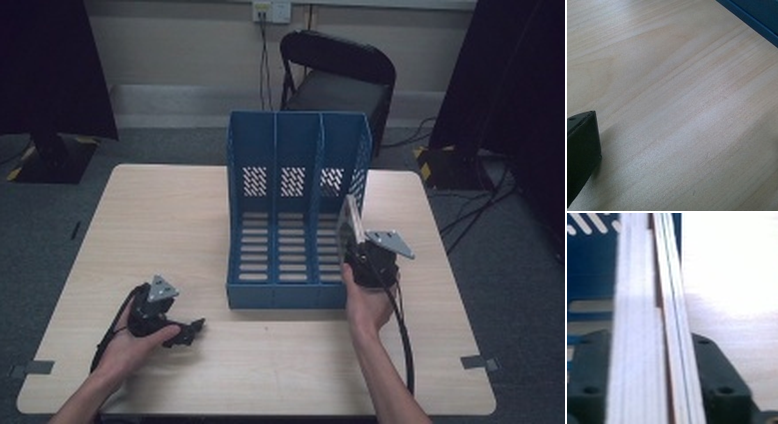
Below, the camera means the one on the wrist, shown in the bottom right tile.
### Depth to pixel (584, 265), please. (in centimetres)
28.8

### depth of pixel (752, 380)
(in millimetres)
244

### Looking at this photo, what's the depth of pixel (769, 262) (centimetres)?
34.1

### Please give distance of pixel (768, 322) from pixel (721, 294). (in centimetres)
4.3

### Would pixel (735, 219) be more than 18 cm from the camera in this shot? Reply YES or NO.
YES

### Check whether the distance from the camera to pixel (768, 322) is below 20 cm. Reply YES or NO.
NO

